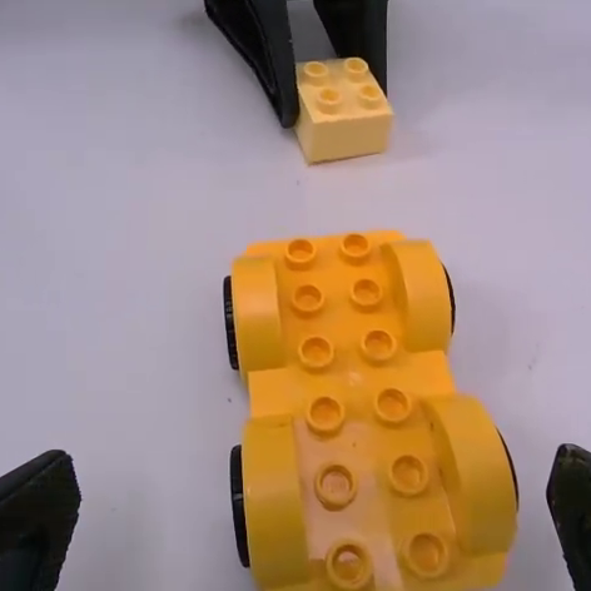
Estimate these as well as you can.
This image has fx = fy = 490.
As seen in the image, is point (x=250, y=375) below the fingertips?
no

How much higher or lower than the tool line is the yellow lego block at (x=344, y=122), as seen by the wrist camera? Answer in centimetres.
5.2 up

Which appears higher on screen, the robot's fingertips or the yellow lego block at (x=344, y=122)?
the yellow lego block at (x=344, y=122)

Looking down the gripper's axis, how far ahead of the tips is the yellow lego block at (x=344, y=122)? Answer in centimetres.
12.0

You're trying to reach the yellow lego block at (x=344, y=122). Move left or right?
right

